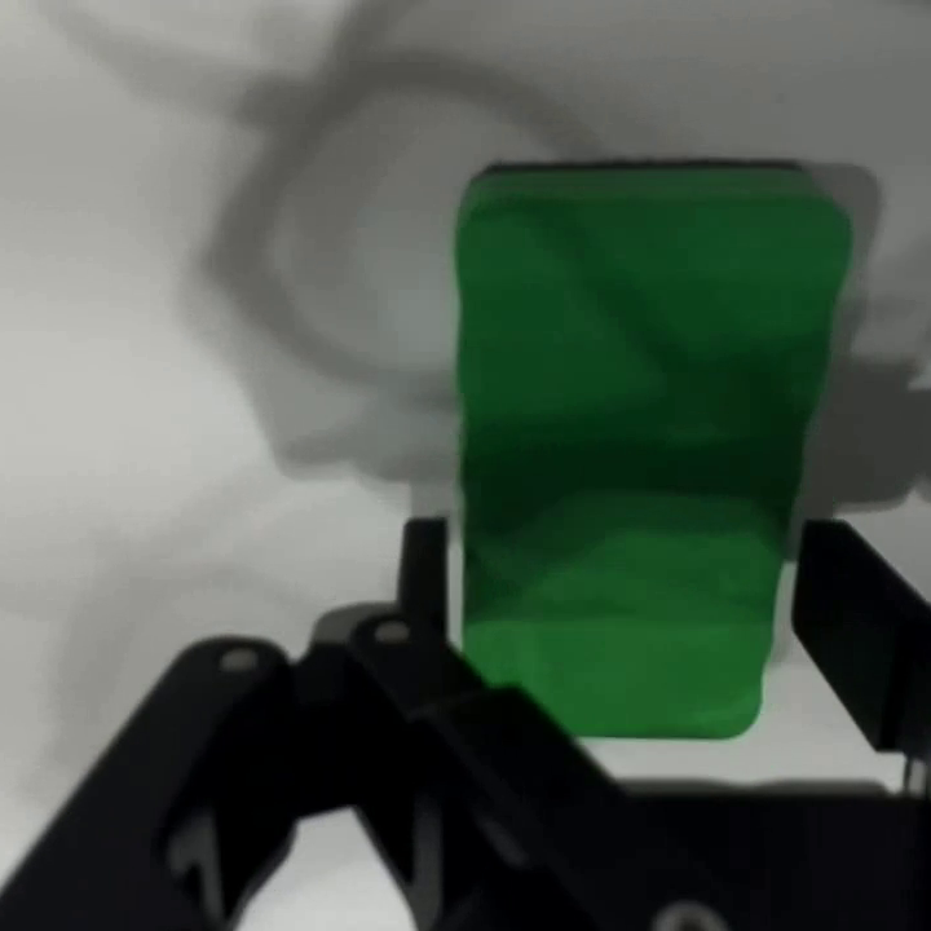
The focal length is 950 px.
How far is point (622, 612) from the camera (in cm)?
16.0
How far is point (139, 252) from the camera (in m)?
0.157
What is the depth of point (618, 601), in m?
0.159
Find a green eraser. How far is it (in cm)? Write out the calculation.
Pixel: (649, 273)
Opposite edges: (463, 450), (802, 450)
Span in pixels = 802 - 463 = 339 px
Physical span ≈ 5.2 cm
Distance from the camera = focal length × physical span / span in pixels = 950 × 5.2 / 339 = 14.6 cm
